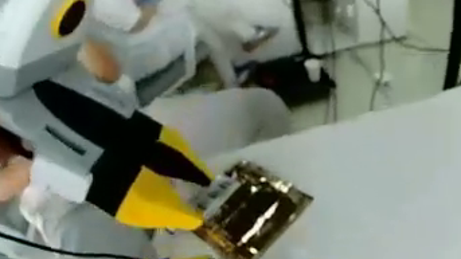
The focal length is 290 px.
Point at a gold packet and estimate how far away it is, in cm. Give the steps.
Position in the image: (249, 205)
Edges: (211, 246), (277, 177)
Size in pixels = sqrt((277 - 211)^2 + (246 - 177)^2) = 95 px
Real size ≈ 5.8 cm
Distance from the camera = focal length * real size / size in pixels = 290 * 5.8 / 95 = 17.7 cm
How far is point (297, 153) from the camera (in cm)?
20.0
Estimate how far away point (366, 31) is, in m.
1.701
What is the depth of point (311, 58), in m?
1.424
